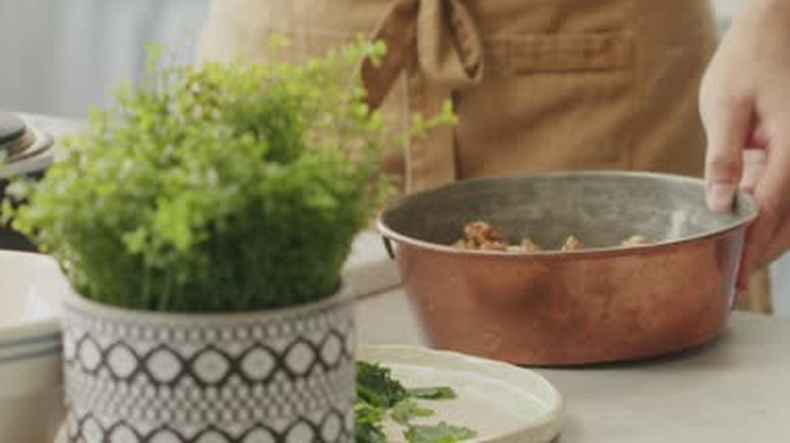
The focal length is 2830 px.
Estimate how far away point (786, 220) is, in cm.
189.3
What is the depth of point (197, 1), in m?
3.209
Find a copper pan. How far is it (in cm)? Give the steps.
Location: (569, 284)
Edge pixels: (400, 268), (739, 259)
Size in the image = sqrt((739 - 400)^2 + (268 - 259)^2) = 339 px
Physical size ≈ 20.2 cm
Depth = focal length * physical size / size in the image = 2830 * 20.2 / 339 = 168.6 cm
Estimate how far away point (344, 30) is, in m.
2.210
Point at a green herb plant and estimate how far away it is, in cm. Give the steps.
Location: (214, 187)
Edge pixels: (27, 237), (445, 116)
Size in the image = sqrt((445 - 27)^2 + (237 - 116)^2) = 435 px
Physical size ≈ 20.9 cm
Depth = focal length * physical size / size in the image = 2830 * 20.9 / 435 = 136.0 cm
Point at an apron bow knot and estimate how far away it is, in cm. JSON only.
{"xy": [435, 9], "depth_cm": 214.1}
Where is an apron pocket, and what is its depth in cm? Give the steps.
Location: (551, 106)
Edge pixels: (458, 135), (633, 77)
Size in the image = sqrt((633 - 458)^2 + (135 - 77)^2) = 184 px
Physical size ≈ 14.5 cm
Depth = focal length * physical size / size in the image = 2830 * 14.5 / 184 = 223.0 cm
